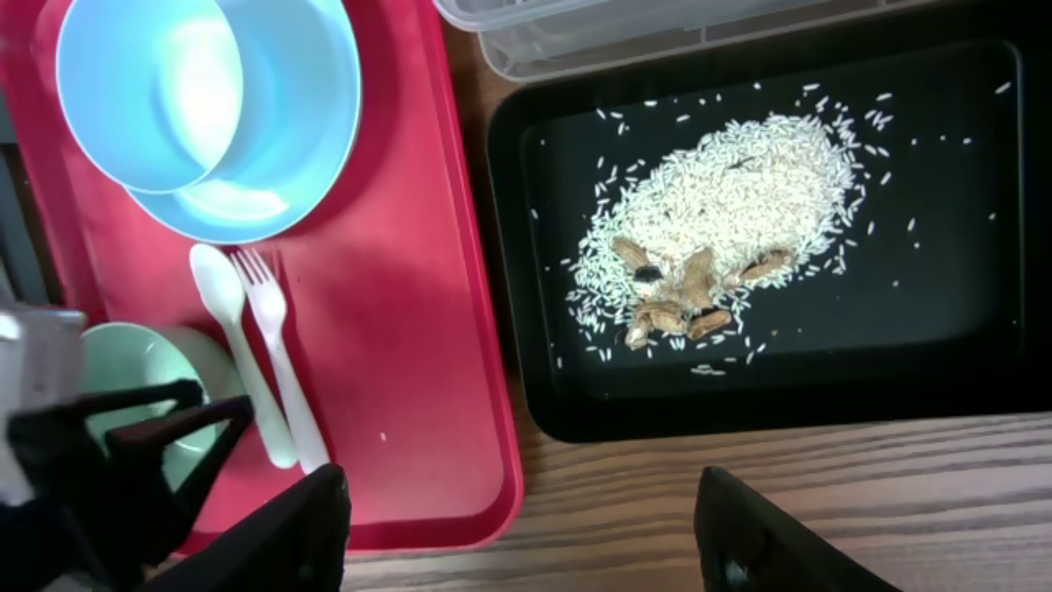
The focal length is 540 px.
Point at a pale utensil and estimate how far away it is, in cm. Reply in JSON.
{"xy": [217, 280], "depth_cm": 34.5}
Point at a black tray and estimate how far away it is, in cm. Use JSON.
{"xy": [878, 354], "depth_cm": 28.7}
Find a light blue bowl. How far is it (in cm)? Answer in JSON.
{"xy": [148, 63], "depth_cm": 32.7}
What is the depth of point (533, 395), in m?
0.297
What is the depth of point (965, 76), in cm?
25.8
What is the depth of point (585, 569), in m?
0.341
